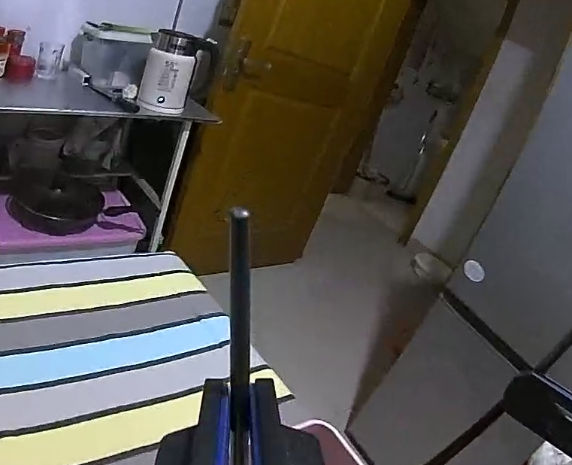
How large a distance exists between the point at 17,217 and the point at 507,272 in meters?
1.402

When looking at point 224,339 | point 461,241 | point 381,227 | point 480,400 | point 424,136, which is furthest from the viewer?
point 424,136

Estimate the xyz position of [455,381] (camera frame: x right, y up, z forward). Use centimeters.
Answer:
(47.4, -39.6, 116.3)

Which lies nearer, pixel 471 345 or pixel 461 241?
pixel 471 345

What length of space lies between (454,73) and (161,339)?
148.13 inches

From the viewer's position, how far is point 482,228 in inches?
43.90

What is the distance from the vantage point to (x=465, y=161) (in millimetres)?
2911

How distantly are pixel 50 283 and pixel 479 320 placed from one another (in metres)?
1.010

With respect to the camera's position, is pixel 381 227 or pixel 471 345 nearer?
pixel 471 345

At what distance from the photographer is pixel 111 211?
4.796 ft

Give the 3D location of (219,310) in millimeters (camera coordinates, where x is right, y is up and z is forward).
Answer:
(-91, -107, 628)

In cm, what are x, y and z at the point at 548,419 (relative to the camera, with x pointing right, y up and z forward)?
(9.9, -6.5, 14.0)

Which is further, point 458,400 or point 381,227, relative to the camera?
point 381,227

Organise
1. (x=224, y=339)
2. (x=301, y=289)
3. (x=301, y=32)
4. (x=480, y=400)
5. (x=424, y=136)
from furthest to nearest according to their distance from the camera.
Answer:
1. (x=424, y=136)
2. (x=301, y=289)
3. (x=301, y=32)
4. (x=480, y=400)
5. (x=224, y=339)

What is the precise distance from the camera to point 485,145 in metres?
2.787

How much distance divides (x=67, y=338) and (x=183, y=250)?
1.333 metres

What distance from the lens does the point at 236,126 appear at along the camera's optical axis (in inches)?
64.18

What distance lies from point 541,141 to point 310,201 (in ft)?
4.297

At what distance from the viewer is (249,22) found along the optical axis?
1.415 m

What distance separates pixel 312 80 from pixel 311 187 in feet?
1.820

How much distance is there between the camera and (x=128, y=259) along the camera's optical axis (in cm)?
65.4

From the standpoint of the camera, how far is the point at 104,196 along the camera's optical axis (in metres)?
1.501

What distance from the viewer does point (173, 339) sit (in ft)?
1.783
